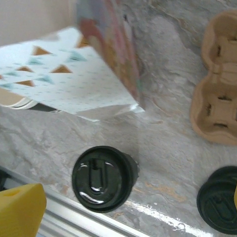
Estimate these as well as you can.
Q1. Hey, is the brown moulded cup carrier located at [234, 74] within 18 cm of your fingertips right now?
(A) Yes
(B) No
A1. B

